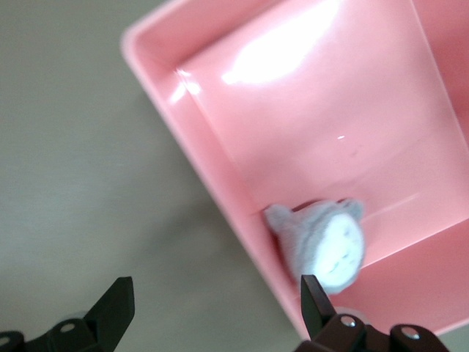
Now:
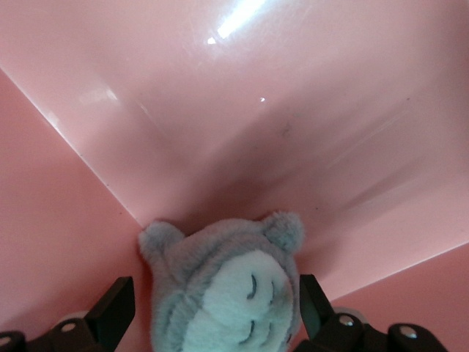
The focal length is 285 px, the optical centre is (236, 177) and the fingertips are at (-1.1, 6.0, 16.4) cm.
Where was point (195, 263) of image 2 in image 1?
[315, 218]
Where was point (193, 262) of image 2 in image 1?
[314, 218]
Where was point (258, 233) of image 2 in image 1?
[342, 207]
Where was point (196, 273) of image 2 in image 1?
[318, 222]
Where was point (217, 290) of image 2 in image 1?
[331, 229]
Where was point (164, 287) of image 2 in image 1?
[297, 231]
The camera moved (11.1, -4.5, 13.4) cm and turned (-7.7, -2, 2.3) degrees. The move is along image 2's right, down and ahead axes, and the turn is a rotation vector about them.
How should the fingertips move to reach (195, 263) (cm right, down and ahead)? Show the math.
In image 1: (315, 218)
Lens distortion: small
With the camera's turn undone = (315, 218) rotated by (7.7, 2, -2.3) degrees = (326, 176)
Parallax in x = 326 - 195 = 131 px
Pixels from centre = 326 - 236 = 90 px
Depth = (focal length · move right - pixels from centre · move ahead) / parallax = (285 · 11.1 - 90 · 13.4) / 131 = (3163.5 - 1206) / 131 = 1957.5 / 131 = 14.9 cm
Right of the camera = (x - centre x) · depth / focal length = (195 - 236) · 14.9 / 285 = -2.1 cm
Down from the camera = (y - centre y) · depth / focal length = (263 - 177) · 14.9 / 285 = 4.5 cm
From the fingertips = (right, down, depth) - fingertips = (-2.1, 4.5, 14.9) - (-1.1, 6.0, 16.4) = (-1.0, -1.5, -1.5) cm
Between the fingers? maybe
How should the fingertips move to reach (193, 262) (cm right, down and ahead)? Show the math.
In image 1: (314, 218)
Lens distortion: small
With the camera's turn undone = (314, 218) rotated by (7.7, 2, -2.3) degrees = (325, 176)
Parallax in x = 325 - 193 = 132 px
Pixels from centre = 325 - 236 = 89 px
Depth = (focal length · move right - pixels from centre · move ahead) / parallax = (285 · 11.1 - 89 · 13.4) / 132 = (3163.5 - 1192.6) / 132 = 1970.9 / 132 = 14.9 cm
Right of the camera = (x - centre x) · depth / focal length = (193 - 236) · 14.9 / 285 = -2.2 cm
Down from the camera = (y - centre y) · depth / focal length = (262 - 177) · 14.9 / 285 = 4.4 cm
From the fingertips = (right, down, depth) - fingertips = (-2.2, 4.4, 14.9) - (-1.1, 6.0, 16.4) = (-1.1, -1.6, -1.5) cm
Between the fingers? maybe
